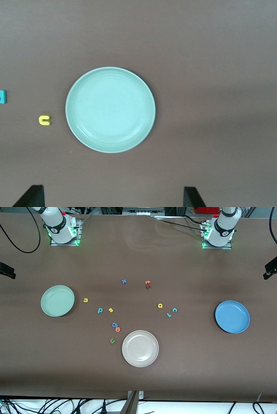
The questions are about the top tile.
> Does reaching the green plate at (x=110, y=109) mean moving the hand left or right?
Left
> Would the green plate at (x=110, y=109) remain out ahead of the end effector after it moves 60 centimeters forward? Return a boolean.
False
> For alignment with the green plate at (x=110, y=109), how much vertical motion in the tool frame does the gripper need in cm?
Up by 0.7 centimeters
